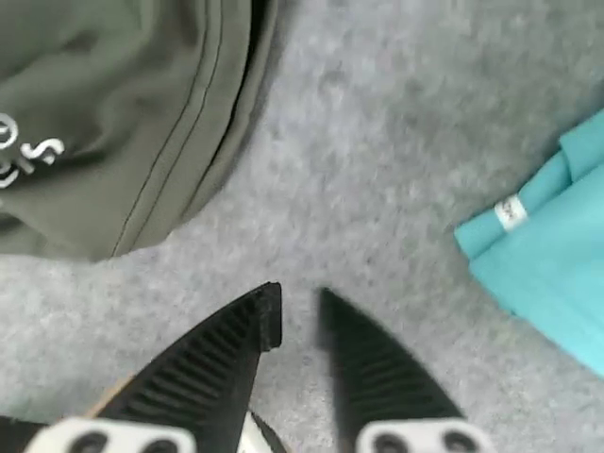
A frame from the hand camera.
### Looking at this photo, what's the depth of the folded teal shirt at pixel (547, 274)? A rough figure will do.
7 inches.

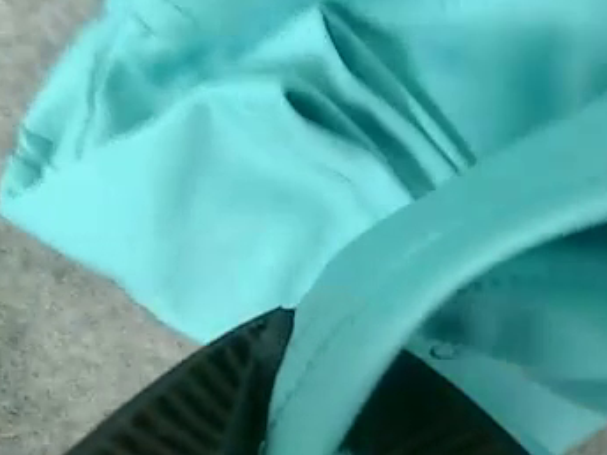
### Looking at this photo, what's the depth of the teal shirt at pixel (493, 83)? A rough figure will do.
7 inches.

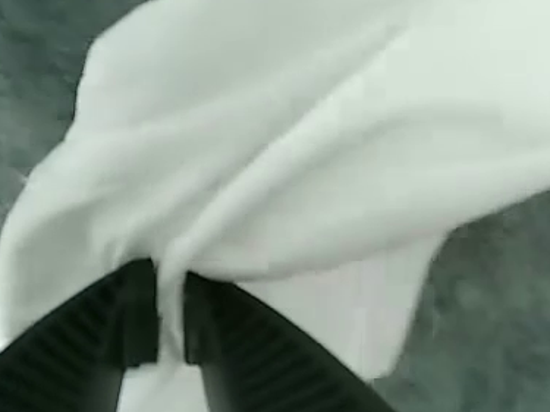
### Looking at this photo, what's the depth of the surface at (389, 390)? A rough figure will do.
7 inches.

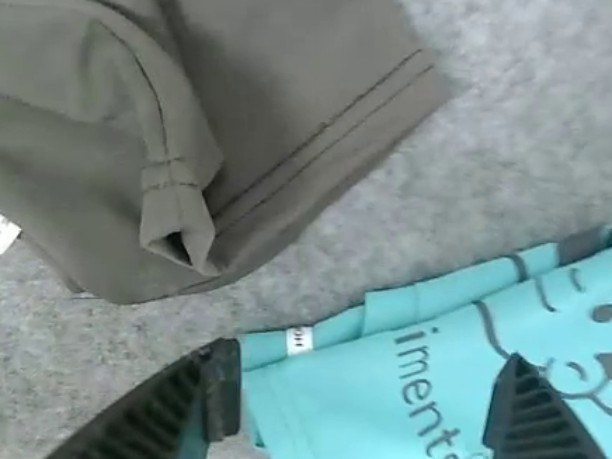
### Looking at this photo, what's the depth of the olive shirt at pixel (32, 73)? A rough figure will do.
8 inches.

